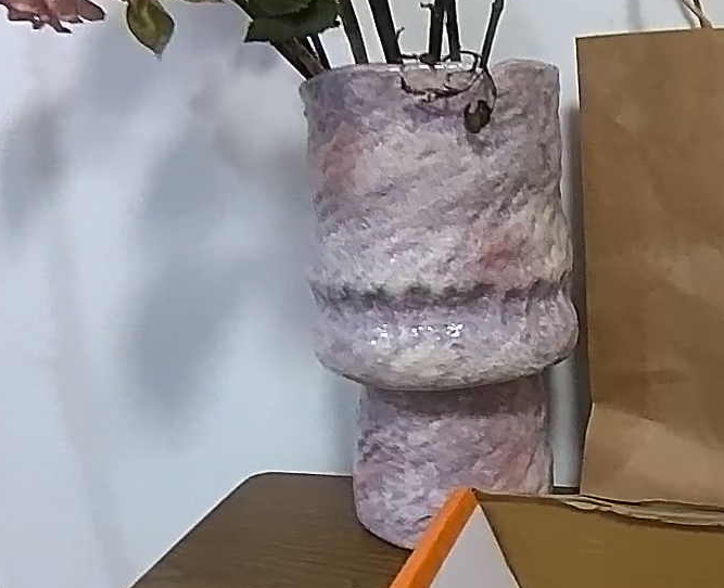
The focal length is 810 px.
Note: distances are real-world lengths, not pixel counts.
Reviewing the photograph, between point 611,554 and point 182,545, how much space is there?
0.25m

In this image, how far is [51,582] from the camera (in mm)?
685

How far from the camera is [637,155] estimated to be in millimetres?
392

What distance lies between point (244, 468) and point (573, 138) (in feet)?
1.06

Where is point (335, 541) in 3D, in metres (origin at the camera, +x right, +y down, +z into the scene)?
(-0.016, 0.133, 0.423)

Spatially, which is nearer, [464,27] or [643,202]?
[643,202]

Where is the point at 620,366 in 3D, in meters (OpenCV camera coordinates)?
(0.135, 0.036, 0.407)

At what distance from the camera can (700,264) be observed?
37.5cm

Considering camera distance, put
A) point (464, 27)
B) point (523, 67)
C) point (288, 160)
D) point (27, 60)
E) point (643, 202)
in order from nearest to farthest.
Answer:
point (523, 67)
point (643, 202)
point (464, 27)
point (288, 160)
point (27, 60)

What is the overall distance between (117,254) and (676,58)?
0.40 m

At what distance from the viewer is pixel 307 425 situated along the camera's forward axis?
1.789 ft

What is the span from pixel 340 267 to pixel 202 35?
9.37 inches

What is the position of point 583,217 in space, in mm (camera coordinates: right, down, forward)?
(119, -44, 431)

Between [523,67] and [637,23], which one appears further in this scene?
[637,23]

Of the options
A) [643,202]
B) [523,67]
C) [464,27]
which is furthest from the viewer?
[464,27]

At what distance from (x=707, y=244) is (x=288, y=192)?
262 mm

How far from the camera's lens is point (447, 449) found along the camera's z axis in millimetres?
385

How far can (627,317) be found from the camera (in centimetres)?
40.2

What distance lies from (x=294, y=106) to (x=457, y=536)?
0.31 metres

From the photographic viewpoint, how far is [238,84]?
0.52 meters

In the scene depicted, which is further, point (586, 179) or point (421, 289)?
point (586, 179)

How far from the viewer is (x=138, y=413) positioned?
1.965 ft

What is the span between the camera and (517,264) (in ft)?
1.18
